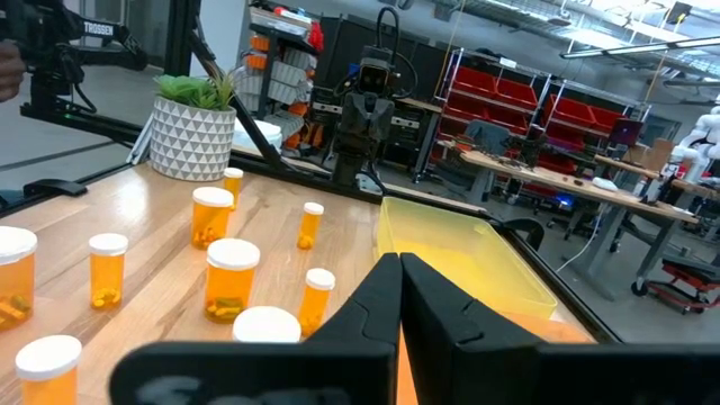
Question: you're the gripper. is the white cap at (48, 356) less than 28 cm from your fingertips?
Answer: Yes

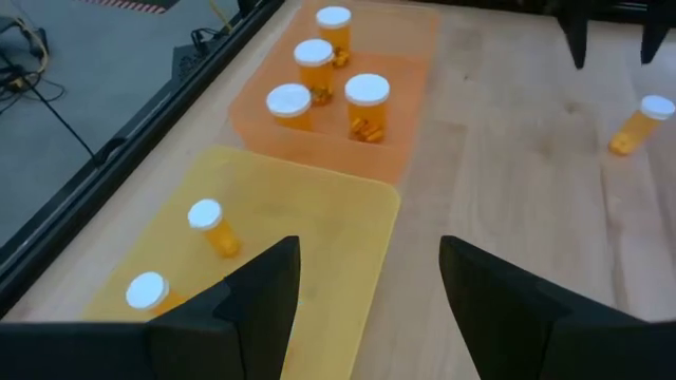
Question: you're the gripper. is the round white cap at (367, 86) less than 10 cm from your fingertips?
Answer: No

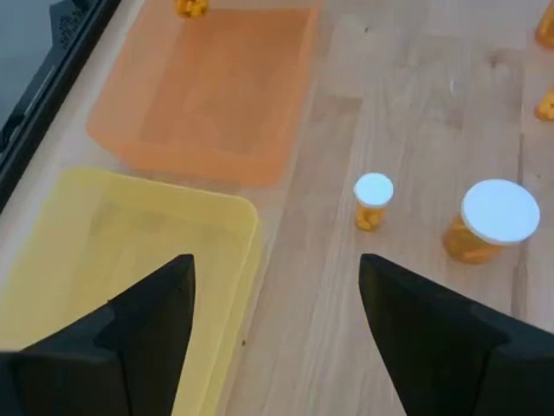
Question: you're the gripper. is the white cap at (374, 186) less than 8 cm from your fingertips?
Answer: No

